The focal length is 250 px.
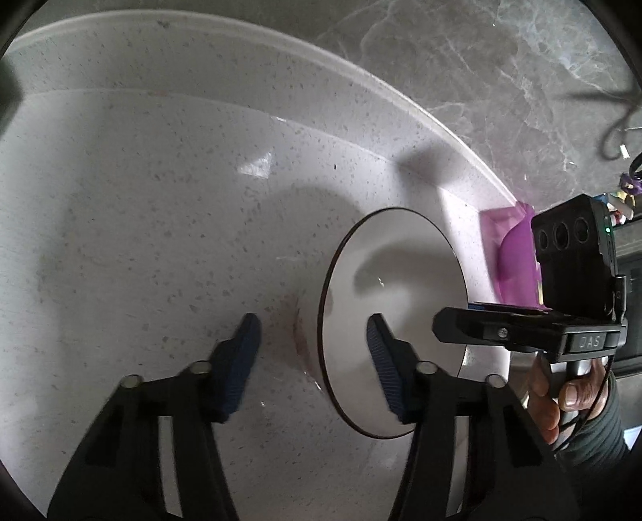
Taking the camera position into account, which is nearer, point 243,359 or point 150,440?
point 150,440

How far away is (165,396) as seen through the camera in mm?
61

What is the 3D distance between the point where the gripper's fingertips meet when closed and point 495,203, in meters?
0.291

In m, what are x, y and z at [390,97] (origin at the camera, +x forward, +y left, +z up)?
(0.124, -0.047, 0.102)

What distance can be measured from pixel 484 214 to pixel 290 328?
0.312 meters

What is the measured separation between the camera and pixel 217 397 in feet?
0.218

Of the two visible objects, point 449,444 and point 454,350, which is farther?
point 454,350

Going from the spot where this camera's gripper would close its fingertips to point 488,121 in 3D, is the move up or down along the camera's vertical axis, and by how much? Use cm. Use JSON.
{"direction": "up", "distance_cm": 14.3}

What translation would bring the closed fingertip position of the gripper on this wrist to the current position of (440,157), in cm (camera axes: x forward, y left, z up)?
(4.9, -10.8, 12.4)

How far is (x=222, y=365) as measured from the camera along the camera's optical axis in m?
0.078

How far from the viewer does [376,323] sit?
108mm

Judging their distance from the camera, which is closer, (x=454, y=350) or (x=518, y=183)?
(x=454, y=350)

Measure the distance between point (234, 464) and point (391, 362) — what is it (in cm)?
11.9

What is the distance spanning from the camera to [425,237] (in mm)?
148

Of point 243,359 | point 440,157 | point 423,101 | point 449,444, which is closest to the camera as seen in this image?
point 449,444

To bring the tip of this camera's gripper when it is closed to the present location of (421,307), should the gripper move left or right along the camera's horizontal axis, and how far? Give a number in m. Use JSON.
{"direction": "right", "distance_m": 0.078}

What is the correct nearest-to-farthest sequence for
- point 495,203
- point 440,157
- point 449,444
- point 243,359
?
point 449,444
point 243,359
point 440,157
point 495,203

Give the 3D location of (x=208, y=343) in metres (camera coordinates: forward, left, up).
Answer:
(0.118, 0.057, -0.044)

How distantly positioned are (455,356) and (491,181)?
19.2cm

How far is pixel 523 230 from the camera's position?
0.840 feet

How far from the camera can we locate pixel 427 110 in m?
0.133

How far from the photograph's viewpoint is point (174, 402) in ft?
0.189

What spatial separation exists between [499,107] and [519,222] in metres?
0.234

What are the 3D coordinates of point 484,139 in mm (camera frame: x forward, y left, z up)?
(156, -145, 104)

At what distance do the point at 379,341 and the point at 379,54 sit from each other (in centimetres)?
14.4

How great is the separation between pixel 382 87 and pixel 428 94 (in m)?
0.032

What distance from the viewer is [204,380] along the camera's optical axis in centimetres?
7.0
